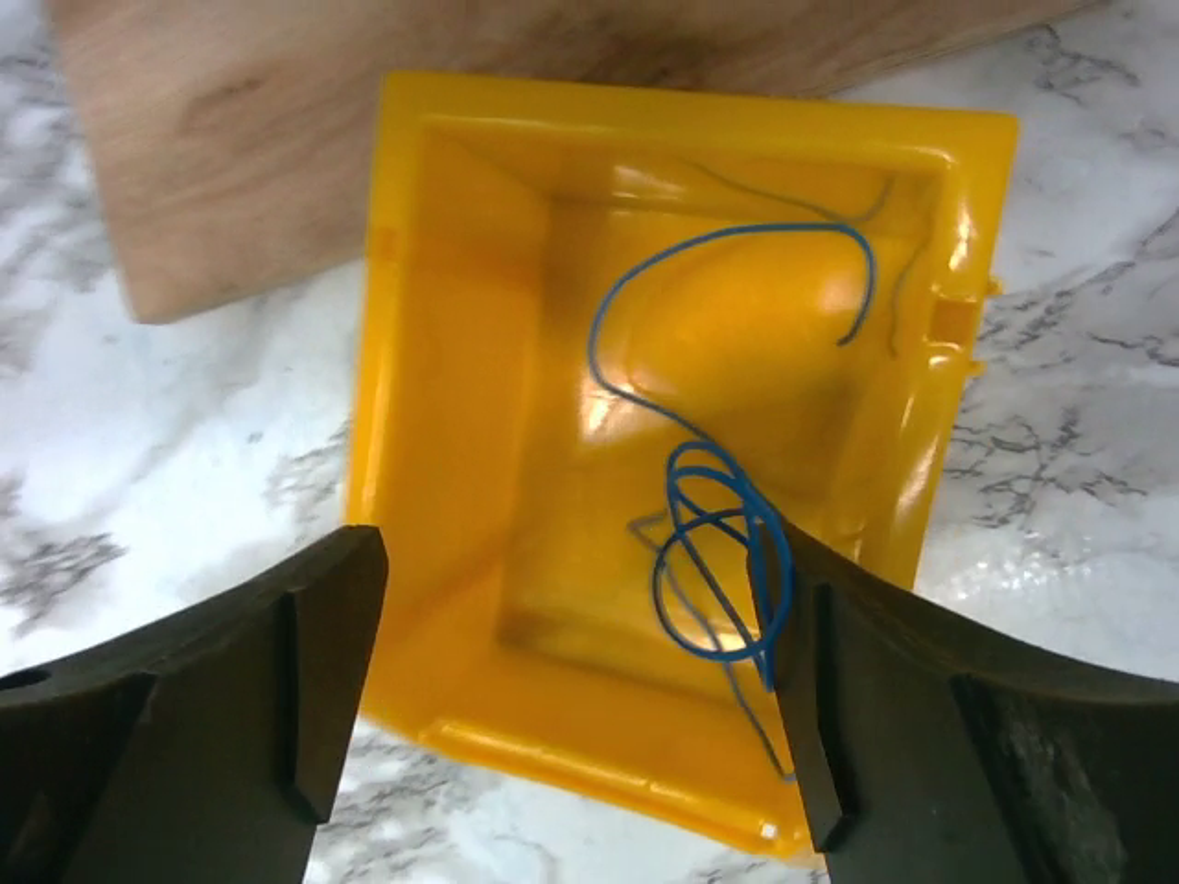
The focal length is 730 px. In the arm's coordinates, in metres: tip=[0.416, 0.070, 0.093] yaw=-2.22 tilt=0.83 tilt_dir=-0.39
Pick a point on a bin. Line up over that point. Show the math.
Bin: at (461, 369)
Where the gripper would land: (641, 491)
Error right in the picture ≈ -0.035 m
Error up in the picture ≈ 0.036 m
Picture right, in the arm's axes = (cos(yaw), sin(yaw)) = (cos(-2.22), sin(-2.22)) = (-0.605, -0.797)
Picture up, in the arm's axes = (-sin(yaw), cos(yaw)) = (0.797, -0.605)
Move = error right × picture right + error up × picture up = -0.035 × (-0.605, -0.797) + 0.036 × (0.797, -0.605) = (0.050, 0.006) m
Target = tip + move = (0.416, 0.070) + (0.050, 0.006) = (0.466, 0.076) m
Length of the move = √(0.050² + 0.006²) = 0.050 m
Already lined up (within 0.02 m)? 0.050 ≥ 0.02, so no
